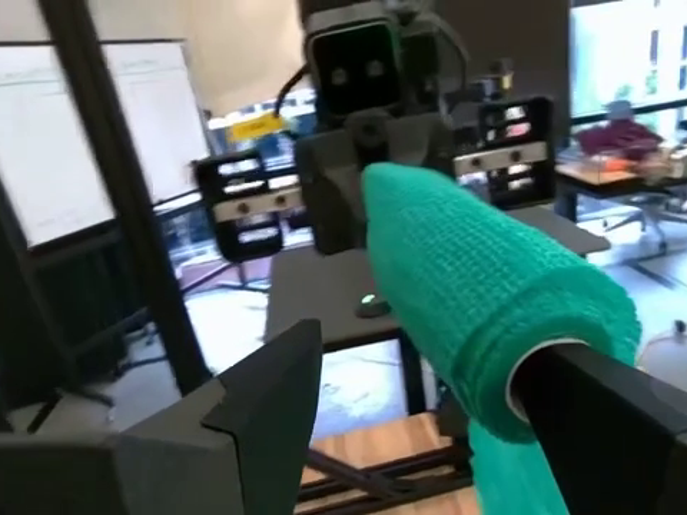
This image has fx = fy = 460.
(1) Where does the green fabric at pixel 490,291 sit laterally compared with the fingertips?
Solution: right 1.2 centimeters
